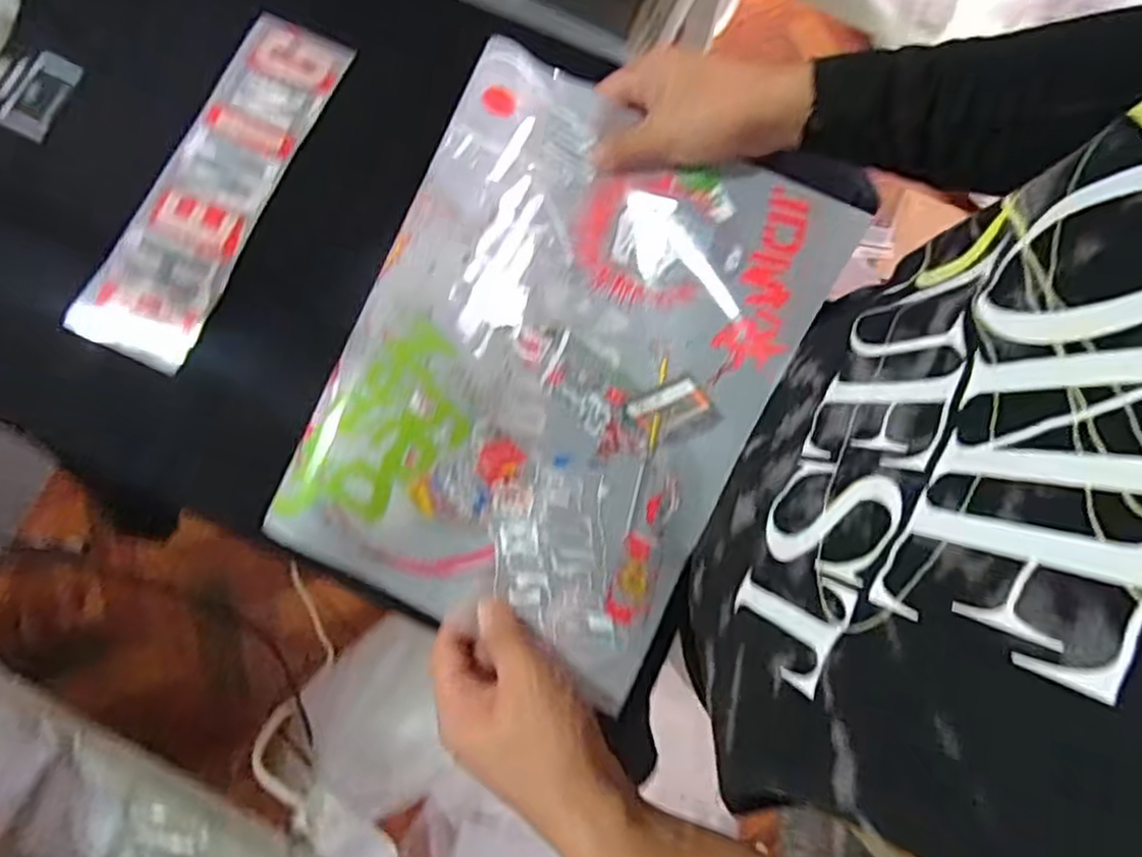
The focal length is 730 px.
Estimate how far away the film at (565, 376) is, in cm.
44.7
